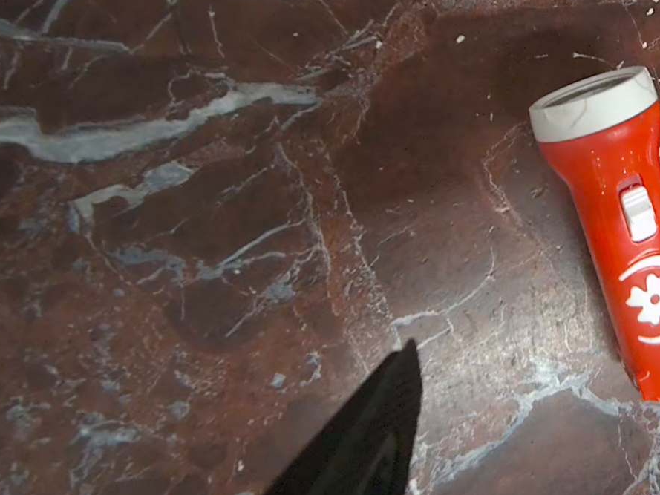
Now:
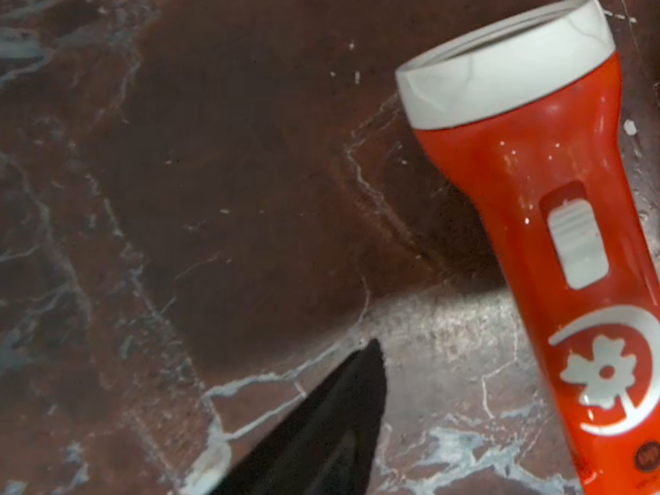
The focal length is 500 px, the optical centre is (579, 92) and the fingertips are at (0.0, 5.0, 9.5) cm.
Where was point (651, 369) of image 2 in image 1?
out of view
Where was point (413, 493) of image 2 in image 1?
[518, 404]
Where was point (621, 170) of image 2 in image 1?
out of view
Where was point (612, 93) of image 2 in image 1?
[656, 124]
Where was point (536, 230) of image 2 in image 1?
[613, 205]
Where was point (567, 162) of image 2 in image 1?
[631, 164]
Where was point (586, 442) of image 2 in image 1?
[640, 350]
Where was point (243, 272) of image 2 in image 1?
[419, 241]
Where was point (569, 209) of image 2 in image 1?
[633, 192]
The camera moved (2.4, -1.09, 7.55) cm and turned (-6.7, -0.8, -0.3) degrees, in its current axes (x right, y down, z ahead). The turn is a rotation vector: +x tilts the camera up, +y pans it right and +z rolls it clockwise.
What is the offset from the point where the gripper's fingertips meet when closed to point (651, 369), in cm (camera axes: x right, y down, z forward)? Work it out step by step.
Same point in image 1: out of view, so can't triangulate
Depth by eye ≈ 11.9 cm
Right of the camera ≈ 1.7 cm
Down from the camera ≈ 6.2 cm
Offset = (right, down, depth) - fingertips = (1.7, 6.2, 11.9) - (0.0, 5.0, 9.5) = (1.7, 1.2, 2.4) cm
Between the fingers? no
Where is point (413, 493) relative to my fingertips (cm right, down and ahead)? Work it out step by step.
Same point in image 1: (518, 404)
Lens distortion: small
Corrected for the turn = (518, 404) rotated by (6.7, 0.8, 0.3) degrees = (527, 327)
Shift in y = 327 - 493 = -166 px
Pixels from centre = 327 - 92 = 235 px
Depth = (focal length × move down - pixels from centre × move ahead) / shift = (500 × (-1.09) - 235 × 7.55) / (-166) = (-545 - 1774.25) / (-166) = -2319.25 / (-166) = 14.0 cm
Right of the camera ≈ -4.6 cm
Down from the camera ≈ 10.6 cm
Offset = (right, down, depth) - fingertips = (-4.6, 10.6, 14.0) - (0.0, 5.0, 9.5) = (-4.6, 5.6, 4.5) cm
Between the fingers? no
